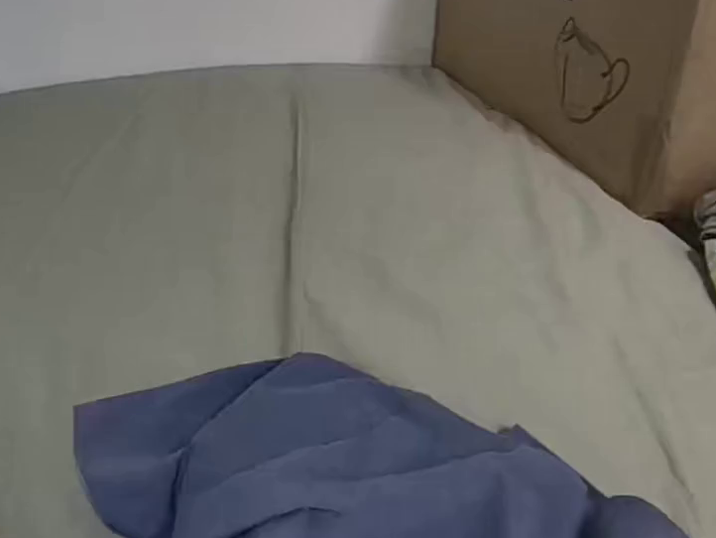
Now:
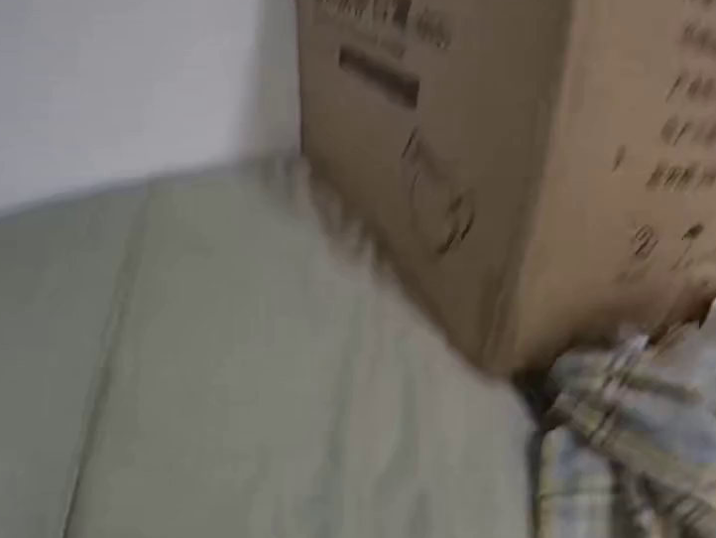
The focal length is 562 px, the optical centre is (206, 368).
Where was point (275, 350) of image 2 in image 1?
[458, 165]
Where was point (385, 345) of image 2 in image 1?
[552, 178]
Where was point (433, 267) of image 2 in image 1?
[582, 131]
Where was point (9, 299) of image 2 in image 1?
[178, 118]
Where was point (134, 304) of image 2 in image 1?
[312, 127]
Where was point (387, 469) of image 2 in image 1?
[583, 246]
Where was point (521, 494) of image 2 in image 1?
[694, 283]
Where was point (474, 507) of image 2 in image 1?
[662, 282]
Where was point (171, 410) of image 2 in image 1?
[376, 185]
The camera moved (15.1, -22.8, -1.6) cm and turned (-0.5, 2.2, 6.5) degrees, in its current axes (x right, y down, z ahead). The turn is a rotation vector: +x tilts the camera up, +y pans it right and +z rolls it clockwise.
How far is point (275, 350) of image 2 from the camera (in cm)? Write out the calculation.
Match in image 1: (458, 165)
Lens distortion: too large to triangulate
Estimated depth ≈ 55.6 cm
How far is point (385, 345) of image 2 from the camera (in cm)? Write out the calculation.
Match in image 1: (552, 178)
Lens distortion: too large to triangulate
Estimated depth ≈ 54.4 cm
